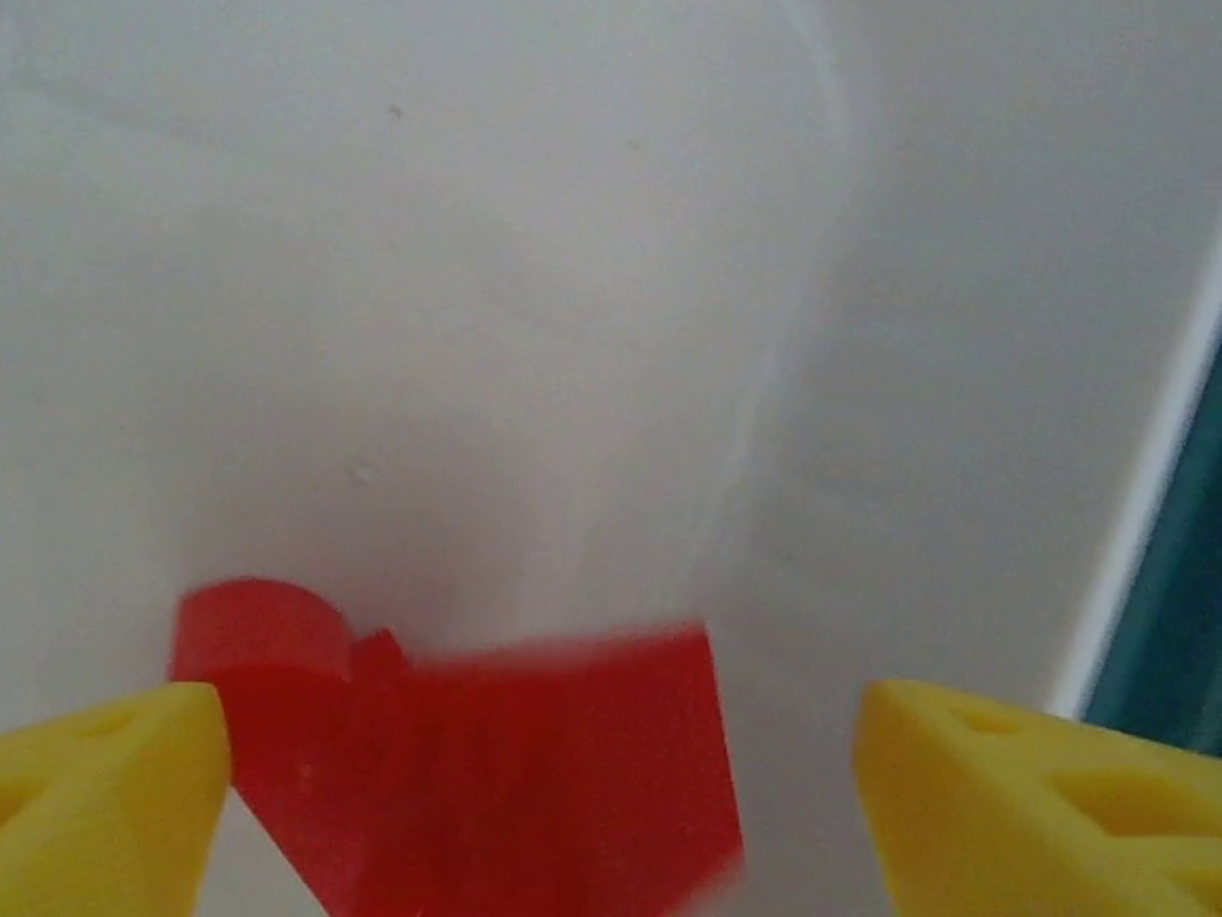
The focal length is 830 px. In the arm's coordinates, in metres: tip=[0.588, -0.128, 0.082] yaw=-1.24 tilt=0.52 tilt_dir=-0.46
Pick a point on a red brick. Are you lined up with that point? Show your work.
Red brick: pixel (502, 748)
Spot straight below the gripper: (518, 702)
Offset right in the picture ~ -0.002 m
Offset up in the picture ~ -0.006 m
Picture right, in the arm's axes = (cos(yaw), sin(yaw)) = (cos(-1.24), sin(-1.24)) = (0.325, -0.946)
Picture up, in the arm's axes = (-sin(yaw), cos(yaw)) = (0.946, 0.325)
Move = offset right * picture right + offset up * picture up = -0.002 * (0.325, -0.946) + (-0.006) * (0.946, 0.325) = (-0.006, 0.000) m
Goal = tip + move = (0.588, -0.128) + (-0.006, 0.000) = (0.582, -0.128) m
Length of the move = sqrt((-0.006)**2 + 0.000**2) = 0.006 m
Lined up (within 0.02 m)? 0.006 < 0.02, so yes
